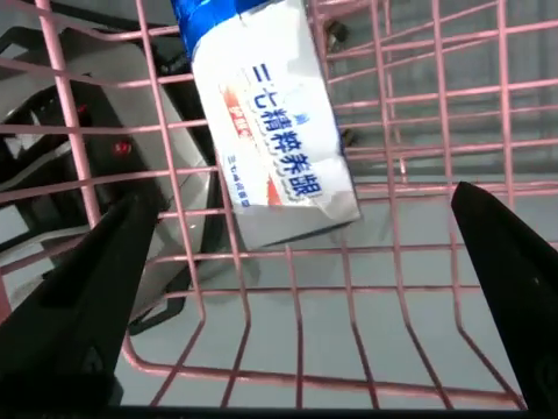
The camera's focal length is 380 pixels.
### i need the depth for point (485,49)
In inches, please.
26.2 inches

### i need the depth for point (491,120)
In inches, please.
26.9 inches

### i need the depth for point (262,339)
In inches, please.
34.4 inches

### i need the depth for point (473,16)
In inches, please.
25.5 inches

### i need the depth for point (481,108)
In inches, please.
26.9 inches

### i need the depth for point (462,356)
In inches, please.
30.5 inches

